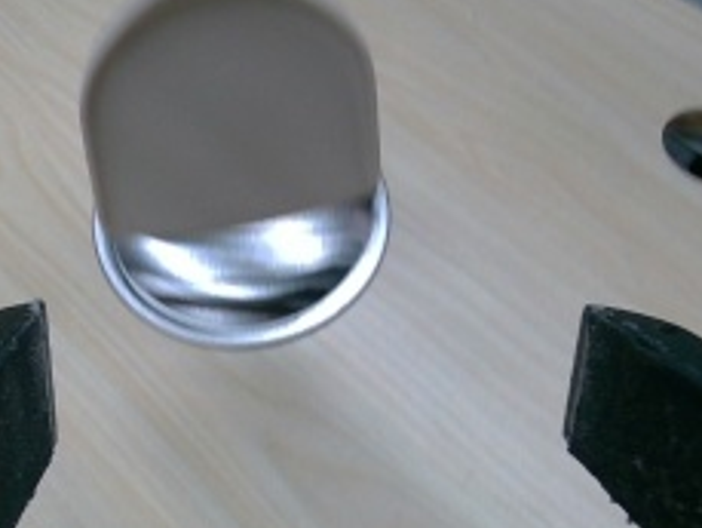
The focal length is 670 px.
How far is the spot at pixel (332, 222) located from the spot at pixel (636, 397)?
A: 10 inches
B: 2 inches
C: 4 inches
=> A
Does the spot at pixel (636, 397) appear deeper in the image than the spot at pixel (65, 492)?
A: No
B: Yes
=> A
What's the distance to the spot at pixel (332, 222) from the camera position?
A: 7 inches
B: 13 inches
C: 23 inches
=> B
What's the camera depth reading for the spot at pixel (81, 293)?
A: 7 inches
B: 12 inches
=> B
How far is the spot at pixel (326, 440) from where the picture was taken?
A: 21 inches
B: 11 inches
C: 6 inches
=> B
Give an estimate of the distance between the spot at pixel (65, 492) and the spot at pixel (574, 326).
A: 52 inches
B: 16 inches
C: 29 inches
D: 9 inches
=> D
How far is the spot at pixel (574, 326) from where the picture was taken?
A: 57 inches
B: 13 inches
C: 34 inches
D: 21 inches
=> B
